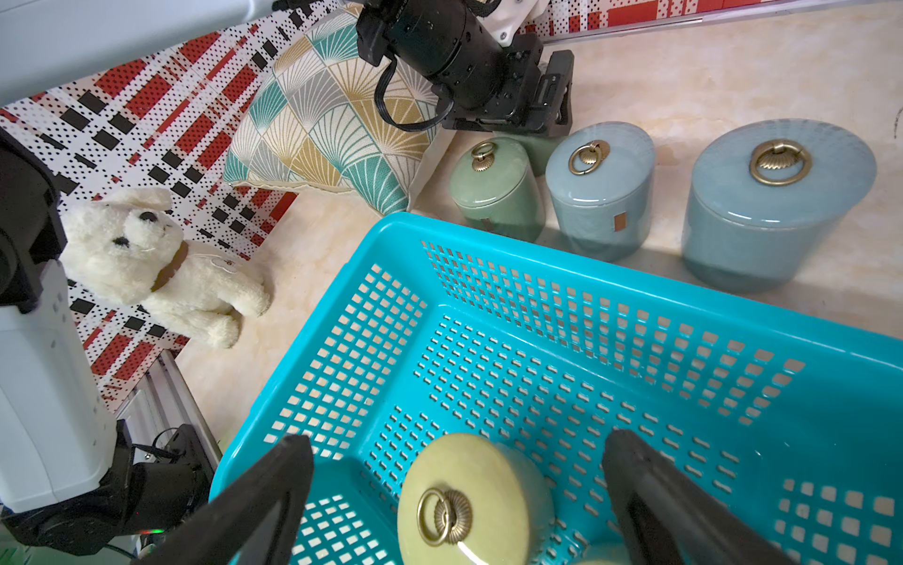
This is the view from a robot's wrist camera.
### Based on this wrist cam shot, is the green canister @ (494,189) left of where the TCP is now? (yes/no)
No.

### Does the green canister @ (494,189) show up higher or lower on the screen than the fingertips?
Higher.

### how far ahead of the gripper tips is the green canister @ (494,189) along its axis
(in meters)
0.228 m.

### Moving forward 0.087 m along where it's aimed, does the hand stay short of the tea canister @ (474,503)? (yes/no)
No.

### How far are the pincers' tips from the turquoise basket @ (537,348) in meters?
0.208 m.

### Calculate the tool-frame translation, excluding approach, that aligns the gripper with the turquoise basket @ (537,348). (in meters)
0.075 m right, 0.094 m down.

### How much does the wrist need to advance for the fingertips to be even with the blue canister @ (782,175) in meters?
0.127 m.

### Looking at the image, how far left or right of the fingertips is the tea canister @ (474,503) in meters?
0.010 m right.

